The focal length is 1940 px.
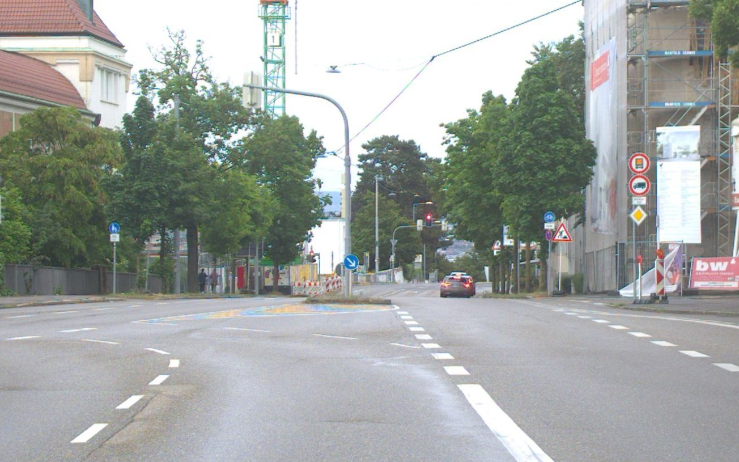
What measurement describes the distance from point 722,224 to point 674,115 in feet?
16.0

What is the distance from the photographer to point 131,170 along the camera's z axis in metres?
78.2

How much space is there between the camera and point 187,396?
62.4 feet

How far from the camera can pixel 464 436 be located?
15.2 meters

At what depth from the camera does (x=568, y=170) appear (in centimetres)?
7571

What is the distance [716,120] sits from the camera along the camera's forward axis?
251ft

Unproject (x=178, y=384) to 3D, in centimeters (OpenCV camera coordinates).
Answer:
(-203, 162, 2060)

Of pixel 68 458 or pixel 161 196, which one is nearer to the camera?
pixel 68 458

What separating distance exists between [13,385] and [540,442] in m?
7.66

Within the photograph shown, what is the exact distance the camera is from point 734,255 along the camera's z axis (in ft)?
233

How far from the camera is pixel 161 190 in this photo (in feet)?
255

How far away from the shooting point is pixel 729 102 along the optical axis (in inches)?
2953

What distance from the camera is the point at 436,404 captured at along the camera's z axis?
18479 millimetres

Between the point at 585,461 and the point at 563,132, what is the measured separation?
6297cm

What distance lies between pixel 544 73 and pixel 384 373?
5599cm

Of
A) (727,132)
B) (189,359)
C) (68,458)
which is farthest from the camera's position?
(727,132)

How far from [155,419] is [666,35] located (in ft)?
209

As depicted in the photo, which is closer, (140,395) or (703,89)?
(140,395)

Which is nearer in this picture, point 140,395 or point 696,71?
point 140,395

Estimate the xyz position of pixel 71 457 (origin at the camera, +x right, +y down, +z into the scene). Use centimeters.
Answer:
(-212, 160, 1383)

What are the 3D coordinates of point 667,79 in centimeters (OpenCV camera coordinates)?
(1197, -607, 7807)

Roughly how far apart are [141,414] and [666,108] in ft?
207

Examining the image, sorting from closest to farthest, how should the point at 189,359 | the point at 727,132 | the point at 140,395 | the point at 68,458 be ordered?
the point at 68,458, the point at 140,395, the point at 189,359, the point at 727,132
